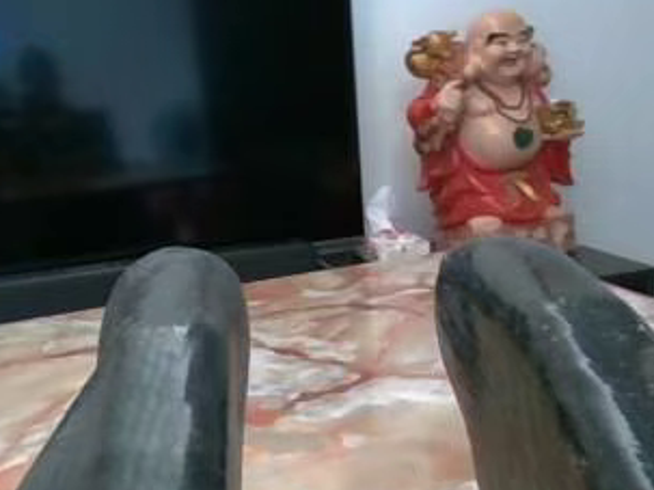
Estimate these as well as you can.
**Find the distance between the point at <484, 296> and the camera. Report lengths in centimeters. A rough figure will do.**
around 9cm

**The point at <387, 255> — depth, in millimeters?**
around 1614mm

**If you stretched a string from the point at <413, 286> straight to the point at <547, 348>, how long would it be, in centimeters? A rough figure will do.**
around 84cm

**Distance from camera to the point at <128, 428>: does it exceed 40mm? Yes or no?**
yes

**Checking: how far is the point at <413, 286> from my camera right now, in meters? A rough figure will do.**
around 0.91m

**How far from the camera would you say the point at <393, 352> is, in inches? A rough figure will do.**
around 28in

